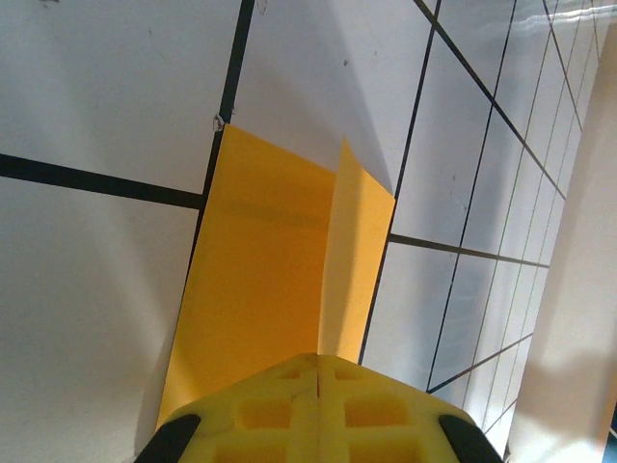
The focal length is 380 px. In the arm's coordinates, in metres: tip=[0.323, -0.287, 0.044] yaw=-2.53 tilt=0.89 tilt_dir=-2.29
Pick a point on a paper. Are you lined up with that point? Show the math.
Paper: pixel (280, 271)
Where the gripper would land if it went straight down: (228, 329)
Gap right in the image ≈ 0.021 m
Gap up in the image ≈ 0.012 m
Image right, in the arm's axes = (cos(yaw), sin(yaw)) = (cos(-2.53), sin(-2.53)) = (-0.819, -0.574)
Image up, in the arm's axes = (-sin(yaw), cos(yaw)) = (0.574, -0.819)
Move = gap right × image right + gap up × image up = 0.021 × (-0.819, -0.574) + 0.012 × (0.574, -0.819) = (-0.010, -0.022) m
Target = tip + move = (0.323, -0.287) + (-0.010, -0.022) = (0.313, -0.309) m
Length of the move = √((-0.010)² + (-0.022)²) = 0.024 m
Lined up (within 0.02 m)? 0.024 ≥ 0.02, so no
